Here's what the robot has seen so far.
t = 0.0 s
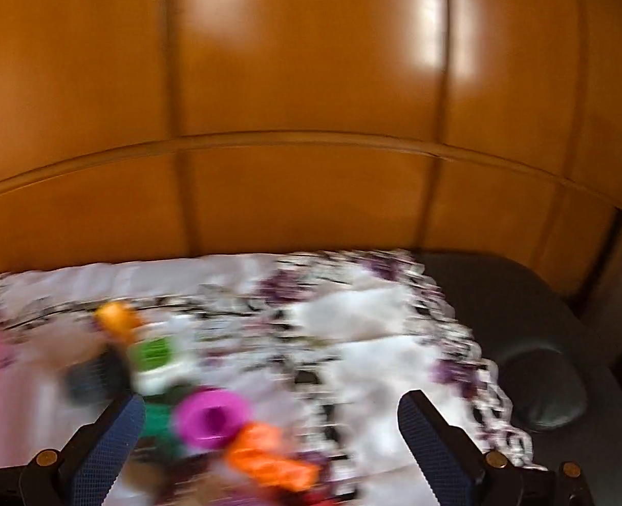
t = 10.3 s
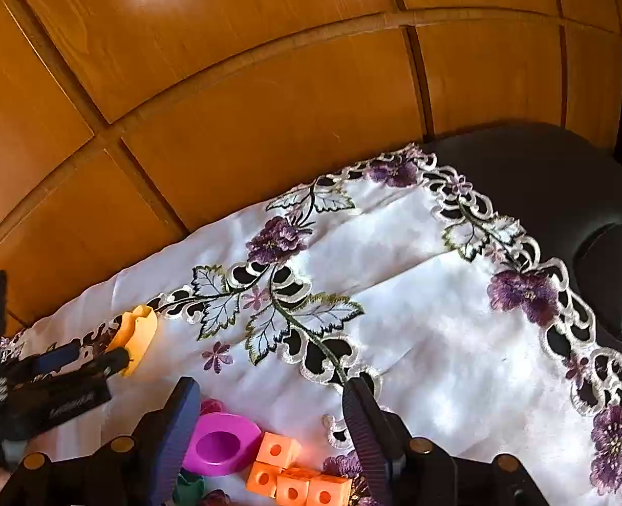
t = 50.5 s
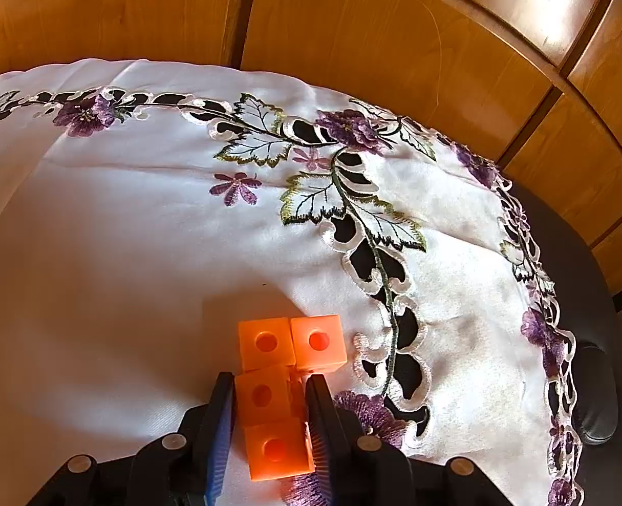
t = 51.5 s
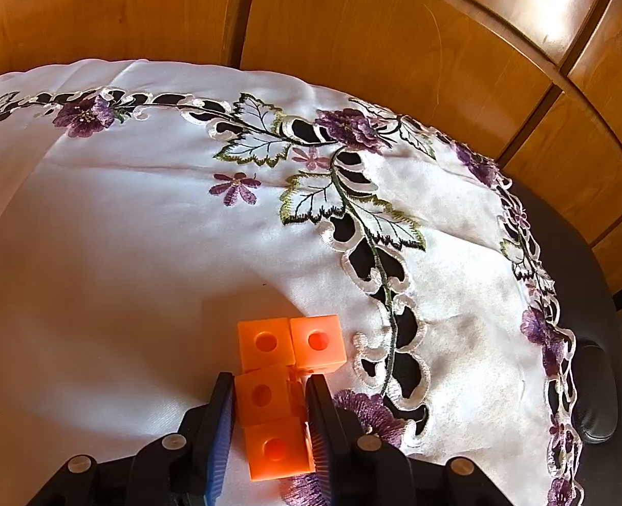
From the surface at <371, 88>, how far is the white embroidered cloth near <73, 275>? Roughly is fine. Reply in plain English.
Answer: Measured in 3D, the distance from the surface at <371, 88> to the white embroidered cloth near <73, 275> is 35 cm.
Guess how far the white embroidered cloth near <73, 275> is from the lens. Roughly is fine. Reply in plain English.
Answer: The distance from the camera to the white embroidered cloth near <73, 275> is 11 cm.
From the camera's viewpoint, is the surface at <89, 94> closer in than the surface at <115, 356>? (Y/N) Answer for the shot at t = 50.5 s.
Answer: N
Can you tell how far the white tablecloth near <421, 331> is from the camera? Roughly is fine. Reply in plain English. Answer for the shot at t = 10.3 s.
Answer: From the lens, the white tablecloth near <421, 331> is about 20 cm away.
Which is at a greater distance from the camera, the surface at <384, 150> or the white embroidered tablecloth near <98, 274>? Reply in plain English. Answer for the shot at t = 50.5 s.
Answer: From the camera's viewpoint, the farther of the surface at <384, 150> and the white embroidered tablecloth near <98, 274> is the surface at <384, 150>.
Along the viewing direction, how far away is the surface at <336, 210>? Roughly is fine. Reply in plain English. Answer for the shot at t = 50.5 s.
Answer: The surface at <336, 210> is at a depth of 18 cm.
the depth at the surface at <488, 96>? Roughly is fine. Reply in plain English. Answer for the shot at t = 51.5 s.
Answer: From where the picture was taken, the surface at <488, 96> is about 32 cm away.
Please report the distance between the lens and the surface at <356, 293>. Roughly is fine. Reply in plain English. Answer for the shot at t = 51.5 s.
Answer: The camera sees the surface at <356, 293> at a depth of 16 cm.
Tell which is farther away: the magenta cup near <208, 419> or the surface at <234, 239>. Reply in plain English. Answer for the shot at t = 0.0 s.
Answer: As for the magenta cup near <208, 419> and the surface at <234, 239>, the farther away is the surface at <234, 239>.
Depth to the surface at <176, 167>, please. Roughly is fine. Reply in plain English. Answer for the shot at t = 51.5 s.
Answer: Looking through the camera, the surface at <176, 167> is about 17 cm away.
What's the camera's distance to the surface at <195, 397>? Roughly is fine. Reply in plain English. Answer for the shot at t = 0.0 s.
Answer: The estimated depth of the surface at <195, 397> from the camera is 20 cm.
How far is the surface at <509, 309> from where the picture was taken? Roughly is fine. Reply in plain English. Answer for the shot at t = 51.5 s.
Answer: Along the camera's viewing axis, the surface at <509, 309> is 19 cm out.
